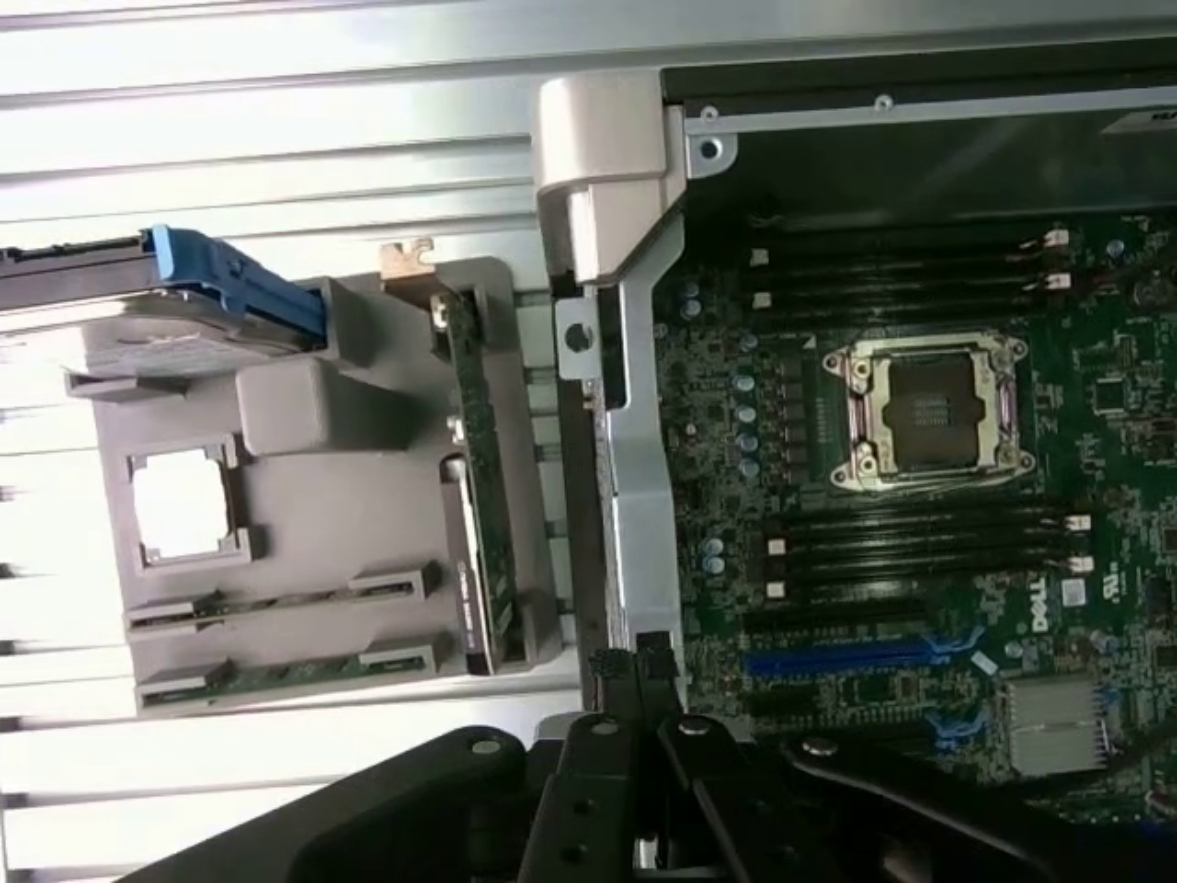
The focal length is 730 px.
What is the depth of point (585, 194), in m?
0.210
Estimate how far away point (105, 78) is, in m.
0.372
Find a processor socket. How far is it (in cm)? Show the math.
Location: (929, 396)
Edges: (848, 417), (1015, 406)
Span in the image = √((1015 - 848)² + (417 - 406)²) = 167 px
Physical span ≈ 8.4 cm
Distance = focal length · physical span / span in the image = 730 · 8.4 / 167 = 36.7 cm
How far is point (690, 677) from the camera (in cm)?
35.7
